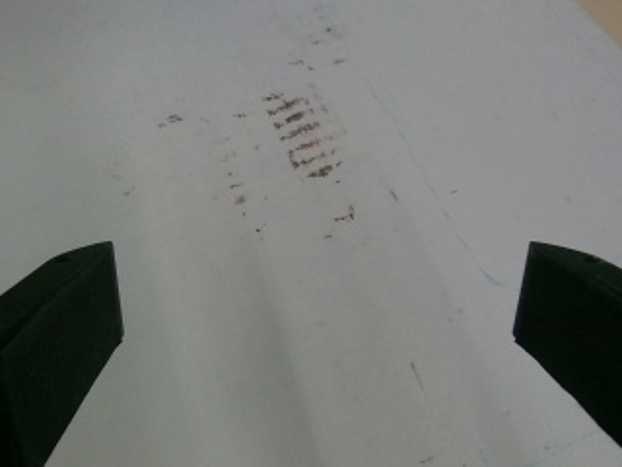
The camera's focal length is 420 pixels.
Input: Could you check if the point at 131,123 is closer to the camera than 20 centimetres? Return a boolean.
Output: False
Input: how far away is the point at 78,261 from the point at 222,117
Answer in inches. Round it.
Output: 9 inches or so.
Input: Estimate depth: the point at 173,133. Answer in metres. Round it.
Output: The point at 173,133 sits about 0.27 metres away.
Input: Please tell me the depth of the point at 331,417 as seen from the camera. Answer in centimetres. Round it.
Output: Approximately 22 centimetres.
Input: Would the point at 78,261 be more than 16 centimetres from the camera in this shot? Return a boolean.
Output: False
